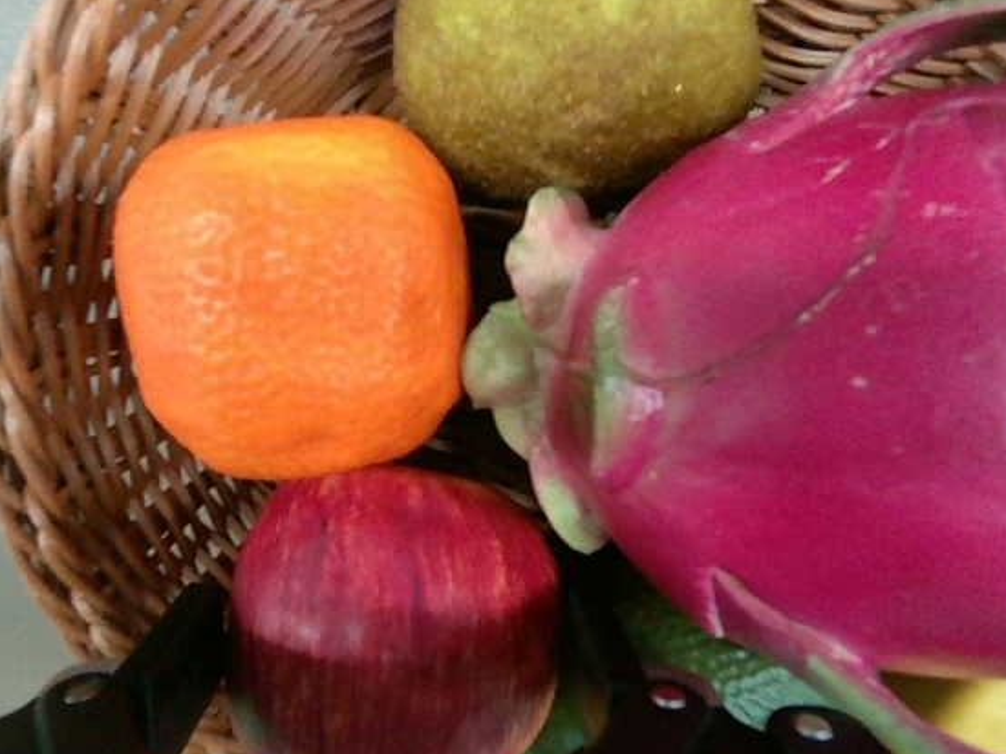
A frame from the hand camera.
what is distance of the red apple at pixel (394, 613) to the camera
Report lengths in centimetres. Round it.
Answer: Around 12 centimetres.
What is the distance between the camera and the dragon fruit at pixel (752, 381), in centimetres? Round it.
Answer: Around 9 centimetres.
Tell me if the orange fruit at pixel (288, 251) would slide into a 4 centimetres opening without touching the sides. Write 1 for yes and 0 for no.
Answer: 0
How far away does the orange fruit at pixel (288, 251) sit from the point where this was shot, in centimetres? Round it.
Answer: Around 12 centimetres.
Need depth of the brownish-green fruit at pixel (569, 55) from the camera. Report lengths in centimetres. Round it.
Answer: Around 12 centimetres.
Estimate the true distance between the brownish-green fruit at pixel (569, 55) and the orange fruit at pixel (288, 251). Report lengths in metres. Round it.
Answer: Around 0.06 metres.
